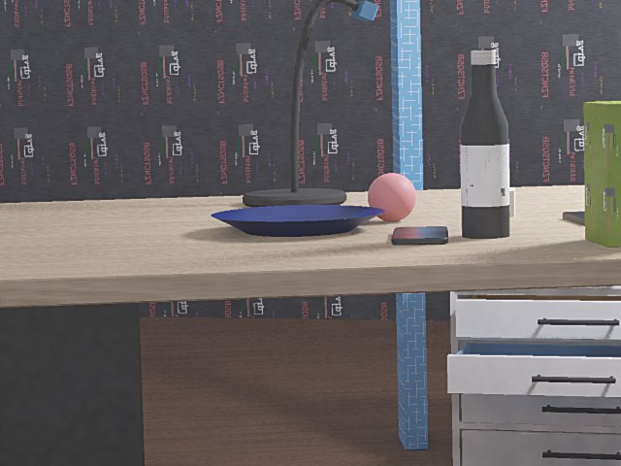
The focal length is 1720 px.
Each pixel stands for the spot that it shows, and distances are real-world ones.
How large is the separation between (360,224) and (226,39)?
11.464 ft

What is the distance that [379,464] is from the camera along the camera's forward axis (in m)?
3.668

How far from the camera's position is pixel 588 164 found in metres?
2.063

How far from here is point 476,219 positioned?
2121 millimetres

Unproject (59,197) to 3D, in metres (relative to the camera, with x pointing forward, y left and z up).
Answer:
(5.872, 0.856, 0.121)

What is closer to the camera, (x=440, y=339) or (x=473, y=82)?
(x=473, y=82)

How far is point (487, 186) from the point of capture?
6.935 feet

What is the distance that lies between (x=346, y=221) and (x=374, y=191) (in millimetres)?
165

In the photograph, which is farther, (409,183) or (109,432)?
(109,432)

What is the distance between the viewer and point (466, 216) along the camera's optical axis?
2132 millimetres

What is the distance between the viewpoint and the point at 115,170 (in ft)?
19.069

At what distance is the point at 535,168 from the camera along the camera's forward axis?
5.467m

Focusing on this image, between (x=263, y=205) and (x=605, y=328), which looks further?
(x=605, y=328)

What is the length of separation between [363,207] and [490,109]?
293 millimetres

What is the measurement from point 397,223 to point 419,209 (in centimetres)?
21.2

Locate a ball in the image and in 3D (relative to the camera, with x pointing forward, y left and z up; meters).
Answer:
(392, 196), at (2.327, -0.111, 0.049)

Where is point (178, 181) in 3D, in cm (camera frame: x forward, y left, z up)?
(576.2, 44.4, 17.4)

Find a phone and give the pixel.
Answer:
(420, 235)

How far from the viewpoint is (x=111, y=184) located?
582.2cm
